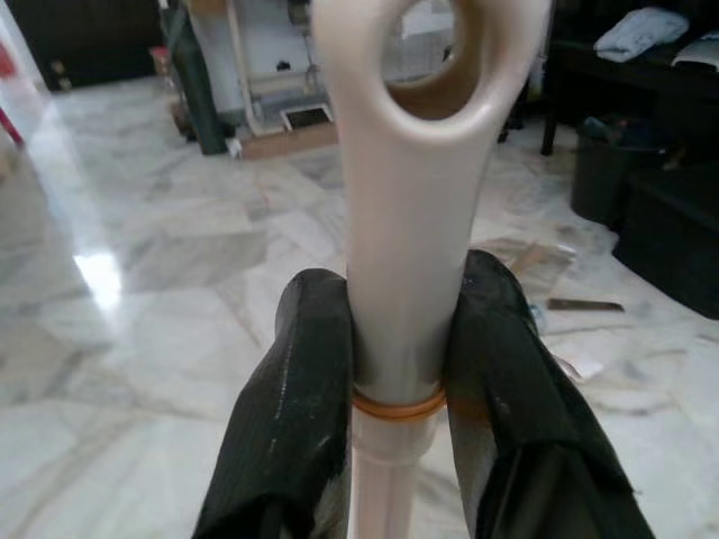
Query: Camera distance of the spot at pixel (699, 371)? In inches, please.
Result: around 38.5 inches
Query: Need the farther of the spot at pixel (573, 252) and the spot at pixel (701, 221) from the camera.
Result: the spot at pixel (573, 252)
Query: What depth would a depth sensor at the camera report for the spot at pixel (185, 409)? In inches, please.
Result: around 39.0 inches
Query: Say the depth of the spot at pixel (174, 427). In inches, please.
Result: around 37.7 inches
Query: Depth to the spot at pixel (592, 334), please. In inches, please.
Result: around 42.7 inches
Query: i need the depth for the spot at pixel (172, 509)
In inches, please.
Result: around 32.6 inches
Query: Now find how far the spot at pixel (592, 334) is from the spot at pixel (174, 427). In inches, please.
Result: around 37.9 inches
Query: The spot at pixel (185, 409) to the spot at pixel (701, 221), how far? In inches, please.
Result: around 48.0 inches
